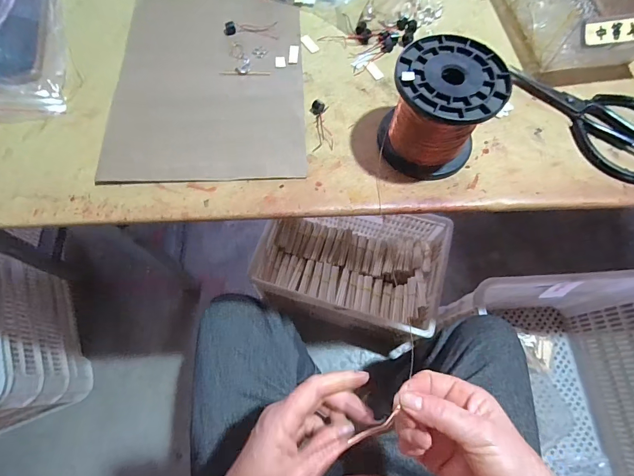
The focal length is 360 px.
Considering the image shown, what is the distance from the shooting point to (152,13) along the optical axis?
44.9 cm

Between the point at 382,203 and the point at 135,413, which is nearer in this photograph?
the point at 382,203

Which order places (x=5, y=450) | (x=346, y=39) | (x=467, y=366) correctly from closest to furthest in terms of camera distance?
1. (x=346, y=39)
2. (x=467, y=366)
3. (x=5, y=450)

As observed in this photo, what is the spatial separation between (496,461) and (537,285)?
698mm

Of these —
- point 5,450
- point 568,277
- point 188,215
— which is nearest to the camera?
point 188,215

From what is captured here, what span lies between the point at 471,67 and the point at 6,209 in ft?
1.466

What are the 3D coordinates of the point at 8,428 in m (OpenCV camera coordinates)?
(-0.748, 0.461, 0.878)

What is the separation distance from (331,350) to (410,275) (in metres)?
0.318

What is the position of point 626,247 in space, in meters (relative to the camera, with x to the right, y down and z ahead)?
(1.011, 0.033, 1.185)

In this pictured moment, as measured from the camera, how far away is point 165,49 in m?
0.429

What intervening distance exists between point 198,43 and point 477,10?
35.6cm

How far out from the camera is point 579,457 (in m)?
0.917

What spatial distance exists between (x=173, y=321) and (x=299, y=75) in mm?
893

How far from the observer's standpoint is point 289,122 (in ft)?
1.282

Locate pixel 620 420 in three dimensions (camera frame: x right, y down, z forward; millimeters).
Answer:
(756, 454, 903)

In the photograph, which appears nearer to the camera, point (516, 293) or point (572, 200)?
point (572, 200)

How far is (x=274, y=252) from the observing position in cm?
94.3

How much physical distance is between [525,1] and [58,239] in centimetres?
110.2

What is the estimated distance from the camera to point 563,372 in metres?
1.010

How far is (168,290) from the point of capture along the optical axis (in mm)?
1096

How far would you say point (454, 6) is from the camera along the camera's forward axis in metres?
0.470

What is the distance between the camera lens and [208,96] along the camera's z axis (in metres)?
0.405

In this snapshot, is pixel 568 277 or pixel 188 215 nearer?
pixel 188 215
